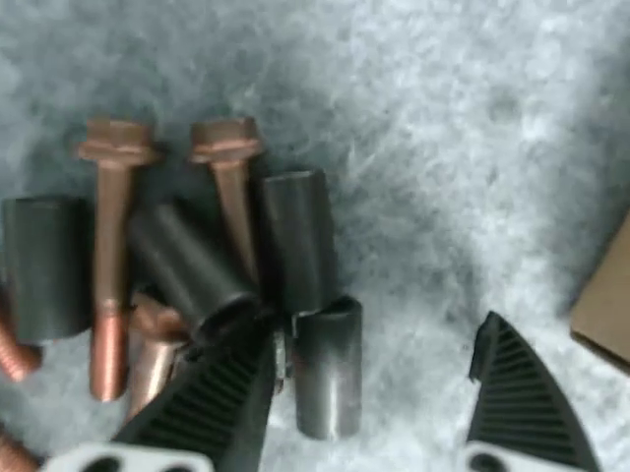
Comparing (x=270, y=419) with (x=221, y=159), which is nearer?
(x=221, y=159)

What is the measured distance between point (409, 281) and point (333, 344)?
0.102 feet

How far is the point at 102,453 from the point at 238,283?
4.5cm

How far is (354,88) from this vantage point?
123mm

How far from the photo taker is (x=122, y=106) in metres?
0.122

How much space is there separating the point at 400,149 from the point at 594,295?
69 mm

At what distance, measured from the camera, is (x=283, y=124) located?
0.406 feet

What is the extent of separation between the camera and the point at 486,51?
0.405ft

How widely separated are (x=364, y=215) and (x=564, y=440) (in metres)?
0.072

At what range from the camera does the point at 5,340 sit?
0.122 meters

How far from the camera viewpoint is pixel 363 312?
132mm

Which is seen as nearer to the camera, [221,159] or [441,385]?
[221,159]

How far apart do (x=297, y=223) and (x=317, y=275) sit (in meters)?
0.014

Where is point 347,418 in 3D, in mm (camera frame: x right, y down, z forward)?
(6, 50, 122)

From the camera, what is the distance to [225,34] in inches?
4.74

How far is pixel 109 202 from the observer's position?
115 millimetres

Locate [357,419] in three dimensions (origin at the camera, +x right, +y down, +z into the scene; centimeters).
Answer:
(0.9, 5.2, 12.6)

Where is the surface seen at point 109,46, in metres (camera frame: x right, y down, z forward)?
(-0.058, -0.051, 0.120)

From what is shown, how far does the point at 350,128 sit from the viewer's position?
125mm
